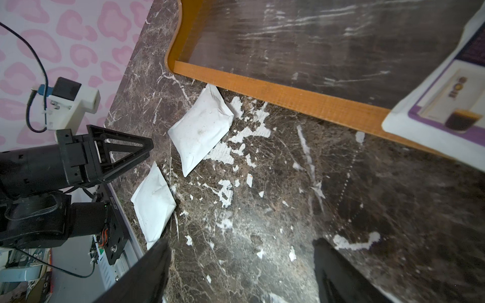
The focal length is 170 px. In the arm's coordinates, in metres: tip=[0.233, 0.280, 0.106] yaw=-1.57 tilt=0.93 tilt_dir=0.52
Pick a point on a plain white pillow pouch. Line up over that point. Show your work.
Plain white pillow pouch: at (201, 128)
Going straight down, the gripper lands at: (293, 231)
Gap right in the picture ≈ -0.122 m
Gap up in the picture ≈ 0.126 m
Picture right, in the arm's axes = (cos(yaw), sin(yaw)) = (cos(-1.57), sin(-1.57)) = (0.001, -1.000)
Picture up, in the arm's axes = (-sin(yaw), cos(yaw)) = (1.000, 0.001)
Move = gap right × picture right + gap up × picture up = -0.122 × (0.001, -1.000) + 0.126 × (1.000, 0.001) = (0.126, 0.122) m
Goal = tip + move = (0.233, 0.280) + (0.126, 0.122) = (0.359, 0.402) m
Distance to move = √(0.126² + 0.122²) = 0.175 m
Lined up already (within 0.02 m)? 0.175 ≥ 0.02, so no
